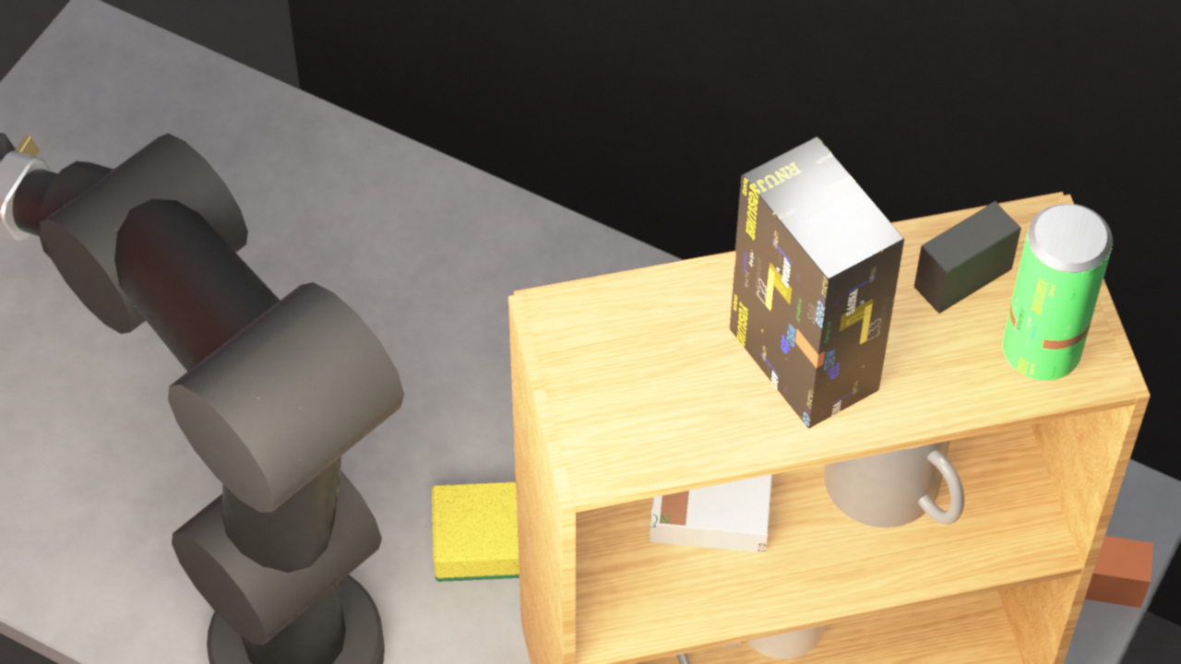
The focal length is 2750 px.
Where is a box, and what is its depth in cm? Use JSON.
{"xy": [967, 257], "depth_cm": 182.1}
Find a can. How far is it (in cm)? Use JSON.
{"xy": [1056, 291], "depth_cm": 173.7}
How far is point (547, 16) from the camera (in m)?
2.88
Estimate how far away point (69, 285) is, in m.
2.14
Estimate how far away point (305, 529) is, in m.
1.97
